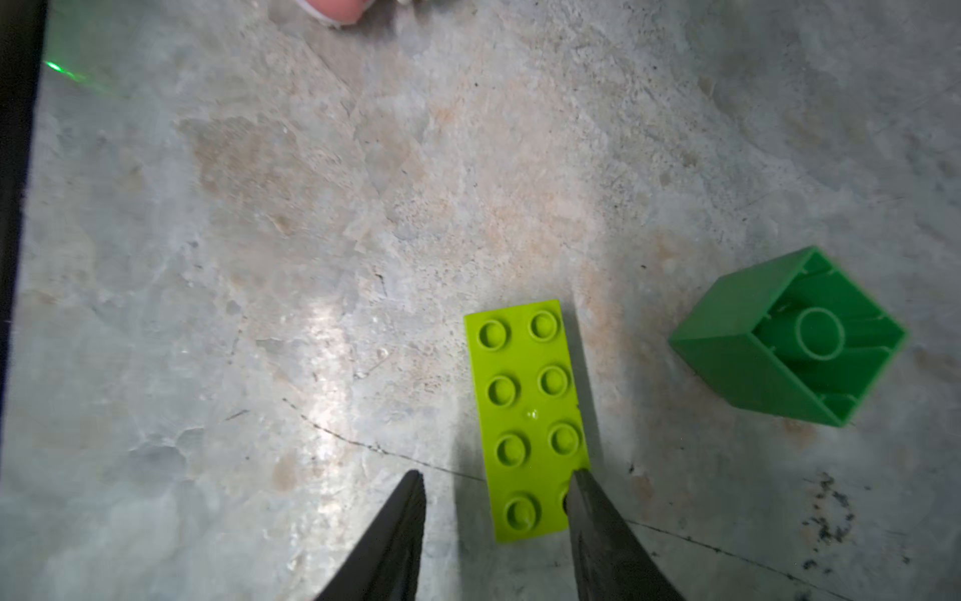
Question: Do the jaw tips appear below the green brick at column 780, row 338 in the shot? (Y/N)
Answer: Y

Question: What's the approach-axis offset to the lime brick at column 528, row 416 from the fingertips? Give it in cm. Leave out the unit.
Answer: 1.5

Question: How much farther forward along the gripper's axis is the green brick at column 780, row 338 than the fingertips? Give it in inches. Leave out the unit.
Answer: 0.7

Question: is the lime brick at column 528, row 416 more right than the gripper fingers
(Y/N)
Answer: Y

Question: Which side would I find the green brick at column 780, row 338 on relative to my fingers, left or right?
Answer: right

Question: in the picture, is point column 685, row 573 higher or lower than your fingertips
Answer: lower

